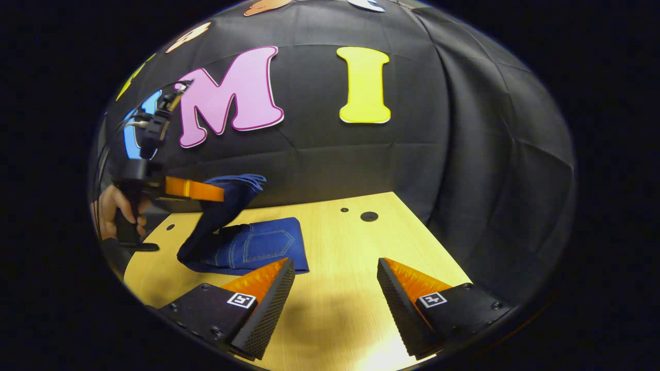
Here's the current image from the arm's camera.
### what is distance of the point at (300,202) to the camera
Seen from the camera, the point at (300,202) lies at a depth of 60 centimeters.

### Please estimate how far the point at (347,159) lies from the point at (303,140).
The 3D distance between the point at (347,159) and the point at (303,140) comes to 15 centimeters.

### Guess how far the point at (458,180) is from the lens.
From the viewpoint of this photo, the point at (458,180) is 50 centimeters away.

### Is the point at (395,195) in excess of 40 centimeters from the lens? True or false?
True

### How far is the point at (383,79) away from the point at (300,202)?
A string stretched from the point at (383,79) to the point at (300,202) would measure 55 centimeters.

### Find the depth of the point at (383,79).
From where the picture was taken, the point at (383,79) is about 37 centimeters away.

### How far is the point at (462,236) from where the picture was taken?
From the lens, the point at (462,236) is about 48 centimeters away.

